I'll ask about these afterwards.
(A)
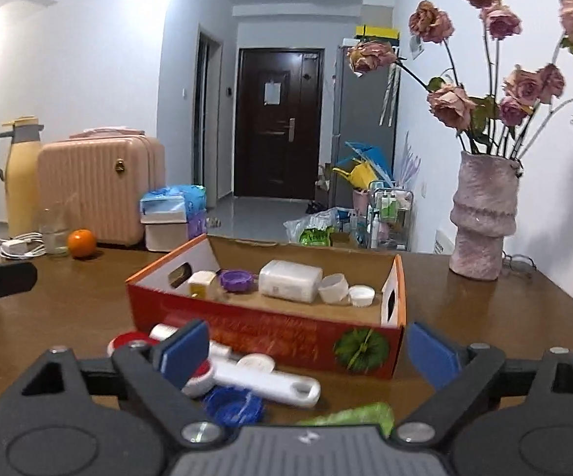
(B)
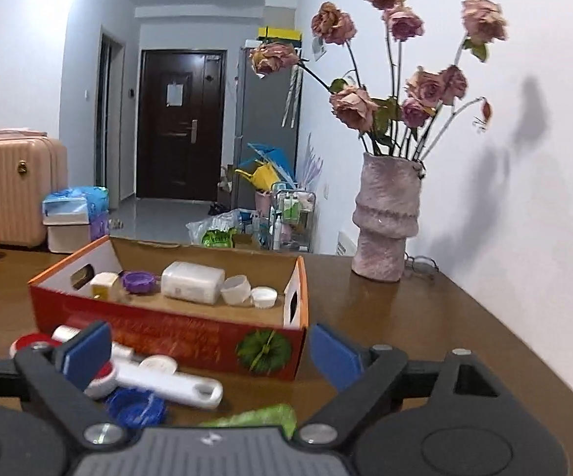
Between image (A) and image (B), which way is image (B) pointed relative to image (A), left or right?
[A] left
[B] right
B
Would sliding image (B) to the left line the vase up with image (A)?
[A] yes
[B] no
B
